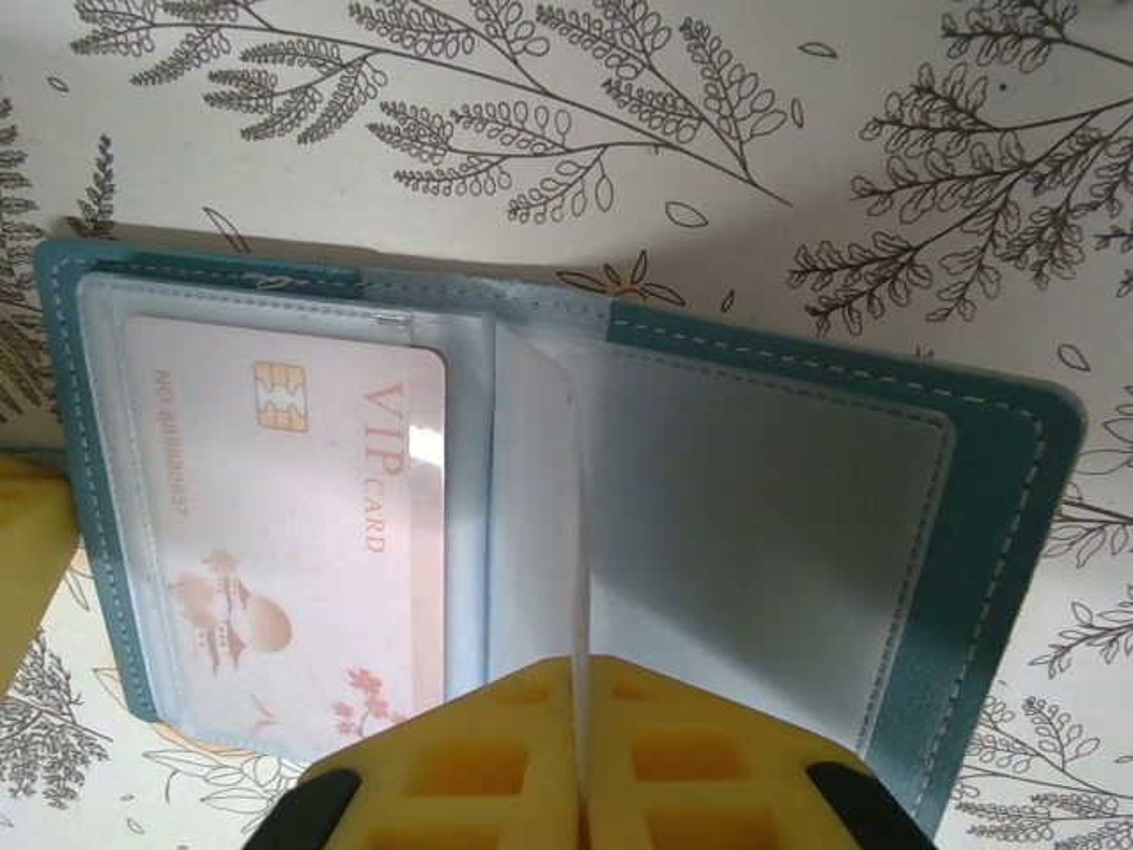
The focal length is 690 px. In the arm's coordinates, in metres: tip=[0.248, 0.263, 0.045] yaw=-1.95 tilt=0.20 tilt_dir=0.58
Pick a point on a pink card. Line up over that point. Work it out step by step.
Pink card: at (301, 514)
Spot straight below the gripper: (599, 600)
Gap right in the image ≈ -0.051 m
Gap up in the image ≈ 0.012 m
Image right, in the arm's axes = (cos(yaw), sin(yaw)) = (cos(-1.95), sin(-1.95)) = (-0.370, -0.929)
Image up, in the arm's axes = (-sin(yaw), cos(yaw)) = (0.929, -0.370)
Move = gap right * image right + gap up * image up = -0.051 * (-0.370, -0.929) + 0.012 * (0.929, -0.370) = (0.030, 0.043) m
New position = tip + move = (0.248, 0.263) + (0.030, 0.043) = (0.278, 0.306) m
Length of the move = sqrt(0.030^2 + 0.043^2) = 0.052 m
Lined up to begin with (within 0.02 m)? 0.052 >= 0.02, so no
